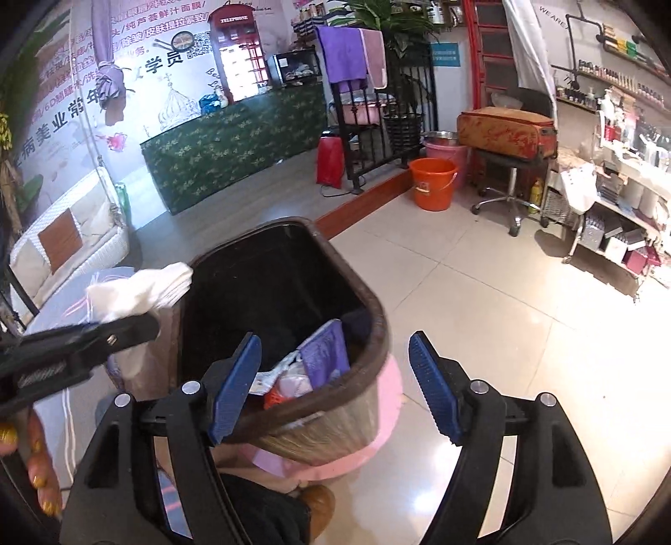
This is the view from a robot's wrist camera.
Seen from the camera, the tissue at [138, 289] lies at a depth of 11.9 centimeters.
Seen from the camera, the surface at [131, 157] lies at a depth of 169.9 centimeters.
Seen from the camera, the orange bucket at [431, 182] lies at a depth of 132.8 centimeters.
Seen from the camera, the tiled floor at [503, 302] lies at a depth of 87.6 centimeters.
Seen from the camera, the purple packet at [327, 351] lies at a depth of 36.7 centimeters.
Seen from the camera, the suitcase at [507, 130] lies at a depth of 88.7 centimeters.
